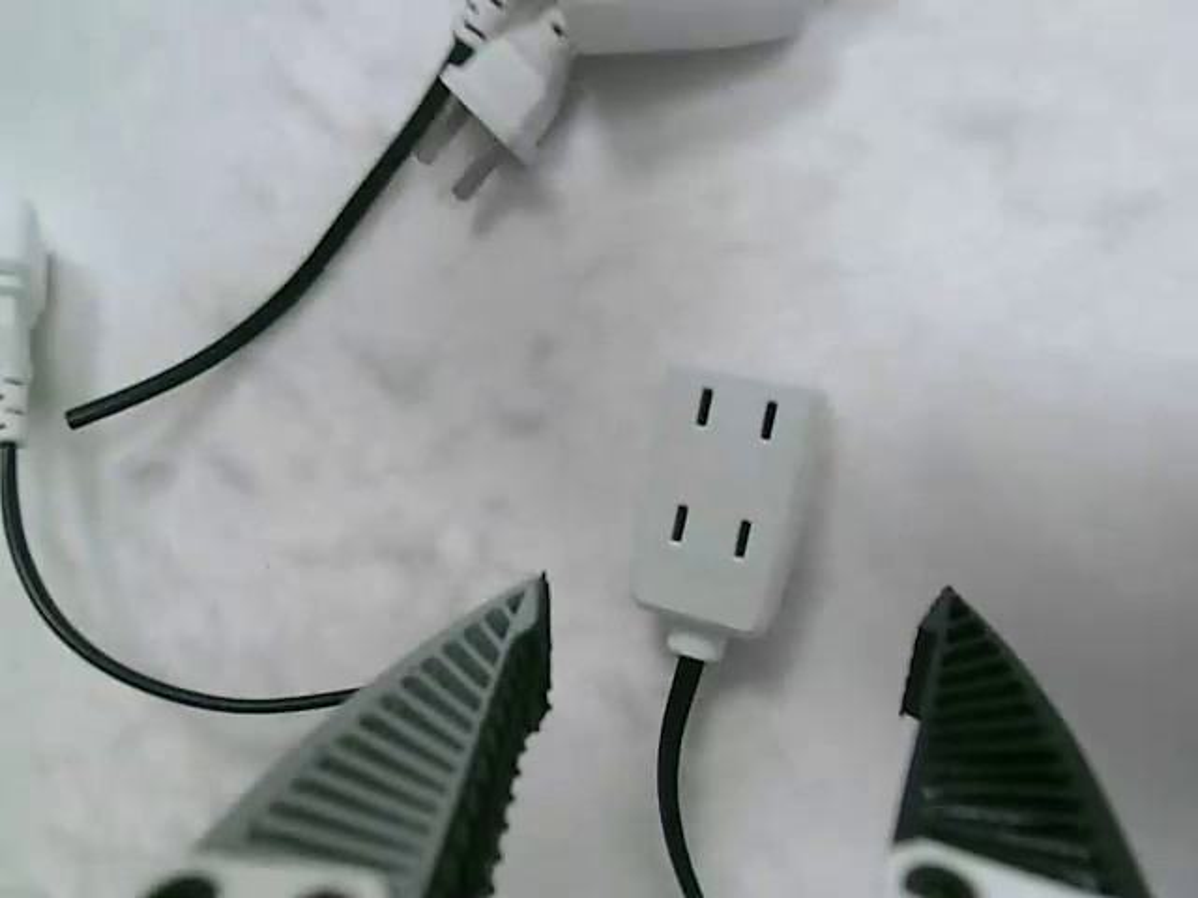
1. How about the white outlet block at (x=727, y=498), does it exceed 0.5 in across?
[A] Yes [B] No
[A] Yes
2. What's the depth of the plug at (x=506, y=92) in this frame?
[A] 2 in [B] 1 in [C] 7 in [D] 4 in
[C] 7 in
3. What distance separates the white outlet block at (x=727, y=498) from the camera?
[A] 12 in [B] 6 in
[B] 6 in
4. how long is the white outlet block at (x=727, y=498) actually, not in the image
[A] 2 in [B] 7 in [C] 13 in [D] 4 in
[A] 2 in
